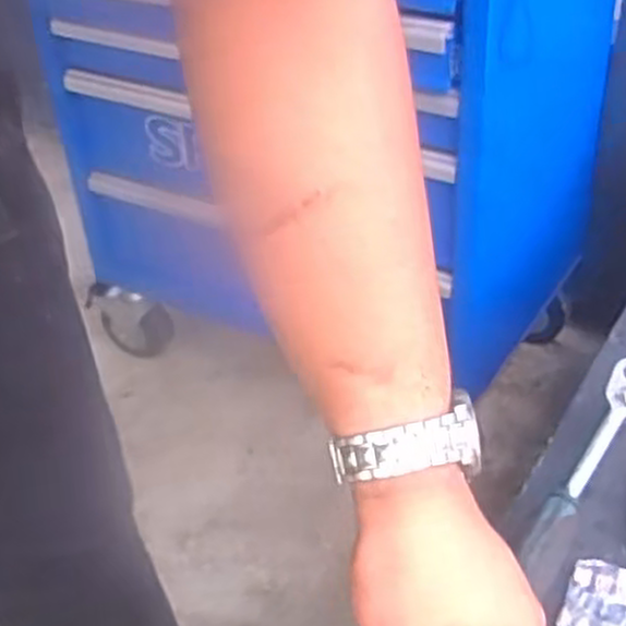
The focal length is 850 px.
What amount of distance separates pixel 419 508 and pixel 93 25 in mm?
1000

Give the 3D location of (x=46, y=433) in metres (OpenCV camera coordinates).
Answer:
(-0.179, 0.082, 0.597)

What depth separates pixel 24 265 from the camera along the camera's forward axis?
529mm

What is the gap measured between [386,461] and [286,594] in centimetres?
82.8

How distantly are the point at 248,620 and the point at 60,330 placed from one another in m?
0.65

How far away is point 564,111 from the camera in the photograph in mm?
1263

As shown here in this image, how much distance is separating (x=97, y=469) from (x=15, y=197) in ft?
0.70

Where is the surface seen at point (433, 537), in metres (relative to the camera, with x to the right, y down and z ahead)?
(0.048, 0.088, 0.333)

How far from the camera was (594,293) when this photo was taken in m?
1.41

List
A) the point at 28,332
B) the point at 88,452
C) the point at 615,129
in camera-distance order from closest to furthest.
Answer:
the point at 28,332 → the point at 88,452 → the point at 615,129

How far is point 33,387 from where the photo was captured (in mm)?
580

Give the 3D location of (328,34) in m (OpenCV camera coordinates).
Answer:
(0.007, -0.114, 0.349)

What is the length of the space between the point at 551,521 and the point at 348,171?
1.019 feet

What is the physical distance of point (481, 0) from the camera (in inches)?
31.60

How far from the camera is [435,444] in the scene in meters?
0.34

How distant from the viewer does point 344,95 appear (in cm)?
35.0

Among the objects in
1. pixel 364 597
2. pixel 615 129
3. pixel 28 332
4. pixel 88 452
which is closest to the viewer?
pixel 364 597

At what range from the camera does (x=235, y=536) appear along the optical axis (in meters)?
1.19

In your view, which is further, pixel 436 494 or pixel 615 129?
pixel 615 129

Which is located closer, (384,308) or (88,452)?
(384,308)

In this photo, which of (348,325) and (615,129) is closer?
(348,325)

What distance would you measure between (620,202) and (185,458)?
794mm

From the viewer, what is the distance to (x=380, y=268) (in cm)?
35.0
